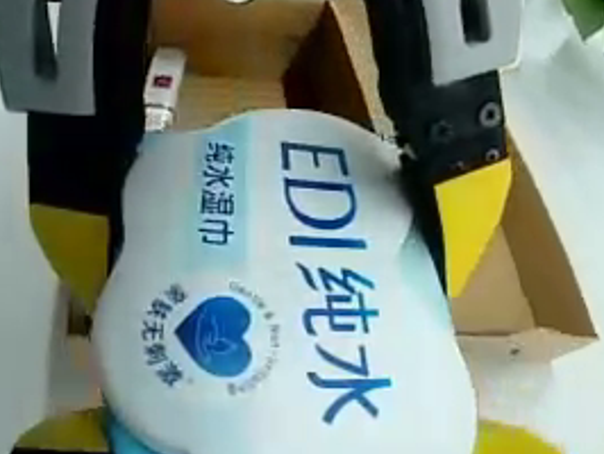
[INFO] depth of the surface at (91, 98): 8.5 cm
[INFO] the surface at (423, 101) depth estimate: 9.2 cm
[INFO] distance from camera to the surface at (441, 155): 9.9 cm
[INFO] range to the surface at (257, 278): 9.3 cm
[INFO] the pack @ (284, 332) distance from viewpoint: 8.7 cm
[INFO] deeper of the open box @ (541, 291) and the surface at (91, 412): The open box @ (541, 291)
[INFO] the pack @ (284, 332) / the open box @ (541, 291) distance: 29.1 cm
